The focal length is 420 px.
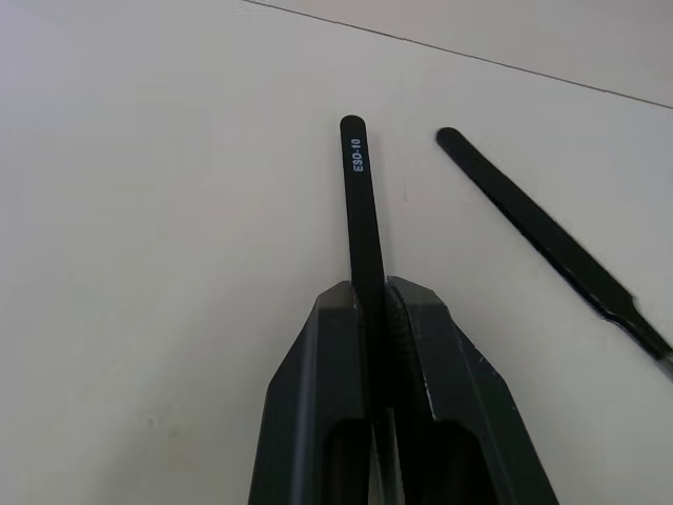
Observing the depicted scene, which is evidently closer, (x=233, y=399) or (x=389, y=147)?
(x=233, y=399)

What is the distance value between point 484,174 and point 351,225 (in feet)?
0.15

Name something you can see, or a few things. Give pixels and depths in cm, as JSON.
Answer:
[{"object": "loose tweezer", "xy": [547, 241], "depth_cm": 11.1}, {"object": "gripped tweezer", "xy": [361, 210], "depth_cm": 11.2}]

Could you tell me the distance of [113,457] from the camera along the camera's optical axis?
80mm

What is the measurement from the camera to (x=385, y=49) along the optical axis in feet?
0.50

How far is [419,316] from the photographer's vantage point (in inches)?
2.86

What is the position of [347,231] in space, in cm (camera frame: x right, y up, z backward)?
(0.3, 0.5, -11.0)

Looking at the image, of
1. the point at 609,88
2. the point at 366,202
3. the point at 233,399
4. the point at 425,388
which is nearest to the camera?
the point at 425,388

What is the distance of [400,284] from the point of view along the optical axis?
0.09m

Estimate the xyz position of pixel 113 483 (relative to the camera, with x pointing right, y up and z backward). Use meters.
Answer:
(-0.043, -0.044, -0.078)

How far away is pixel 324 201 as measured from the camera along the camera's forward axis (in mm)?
115

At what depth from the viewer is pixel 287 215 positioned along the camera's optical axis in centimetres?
11.1

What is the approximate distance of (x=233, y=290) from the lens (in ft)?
0.32

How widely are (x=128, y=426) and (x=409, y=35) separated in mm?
157

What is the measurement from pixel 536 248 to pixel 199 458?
0.315ft

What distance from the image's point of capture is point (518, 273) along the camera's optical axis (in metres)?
0.11

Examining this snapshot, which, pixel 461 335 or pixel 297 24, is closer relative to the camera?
pixel 461 335

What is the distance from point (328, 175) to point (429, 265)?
3.9 centimetres
